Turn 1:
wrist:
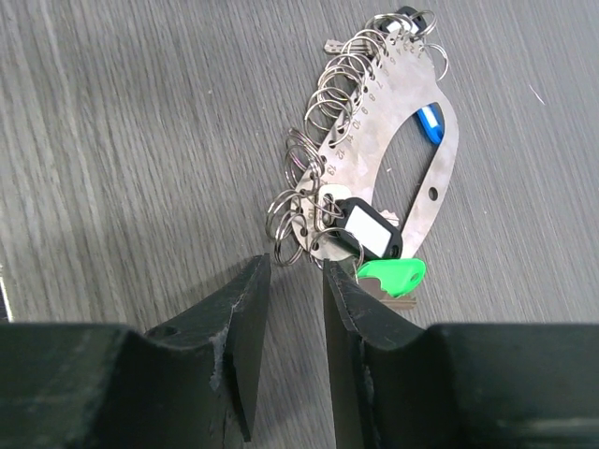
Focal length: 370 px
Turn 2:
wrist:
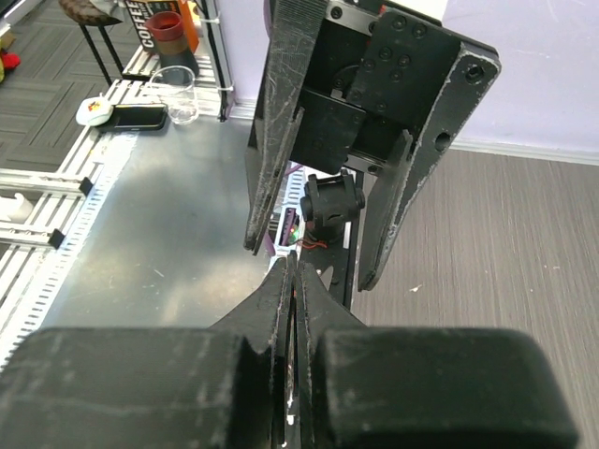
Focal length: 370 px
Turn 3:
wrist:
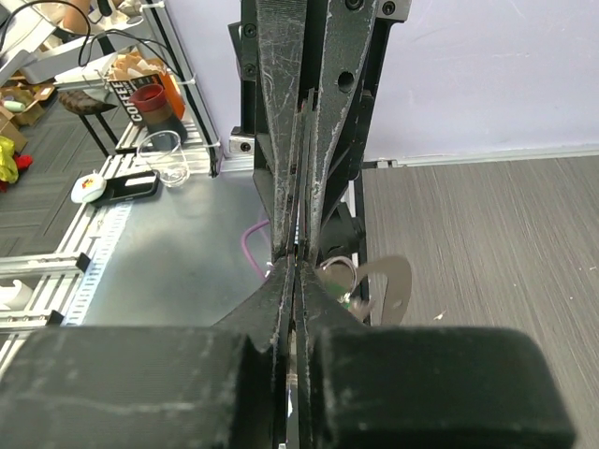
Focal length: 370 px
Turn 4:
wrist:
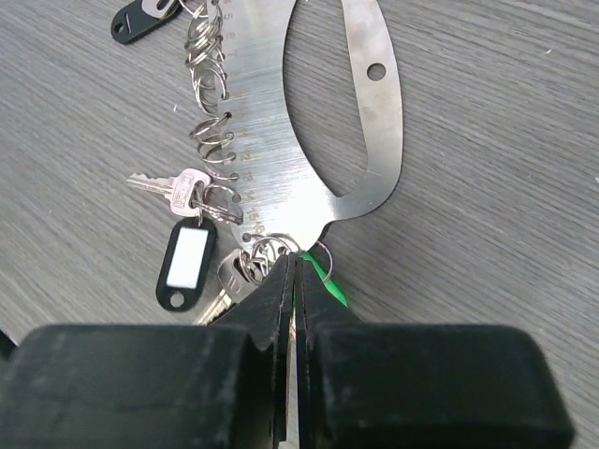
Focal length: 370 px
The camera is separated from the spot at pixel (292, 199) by 6.6 inches.
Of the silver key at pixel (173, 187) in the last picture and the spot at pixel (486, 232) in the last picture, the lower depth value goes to the spot at pixel (486, 232) in the last picture.
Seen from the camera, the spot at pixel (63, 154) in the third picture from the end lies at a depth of 70.8 inches.
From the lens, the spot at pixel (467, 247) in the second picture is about 24.6 inches away.
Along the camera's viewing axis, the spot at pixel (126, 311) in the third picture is 24.0 inches out.
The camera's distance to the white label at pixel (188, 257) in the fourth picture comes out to 6.8 inches.
